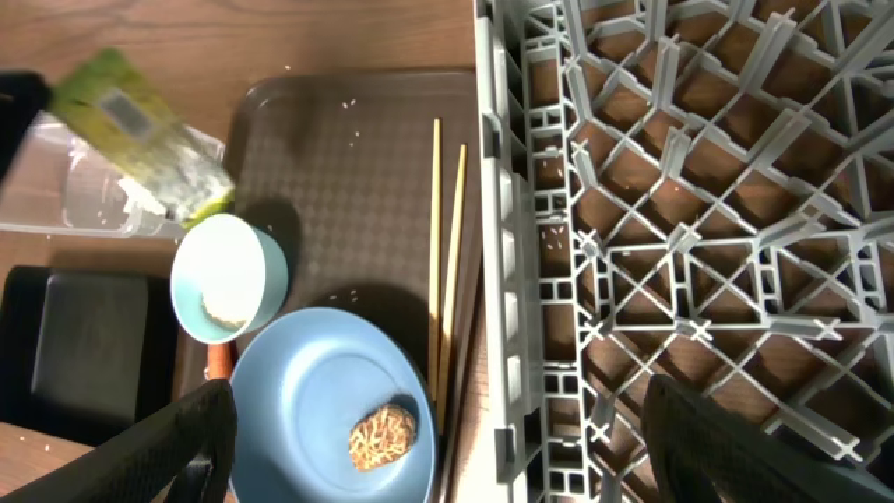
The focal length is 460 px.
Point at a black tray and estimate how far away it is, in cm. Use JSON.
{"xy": [88, 322], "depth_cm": 55.4}
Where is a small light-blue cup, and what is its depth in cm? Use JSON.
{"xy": [228, 252], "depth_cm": 44.8}
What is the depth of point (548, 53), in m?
0.362
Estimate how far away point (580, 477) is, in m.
0.315
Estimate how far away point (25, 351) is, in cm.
57.8
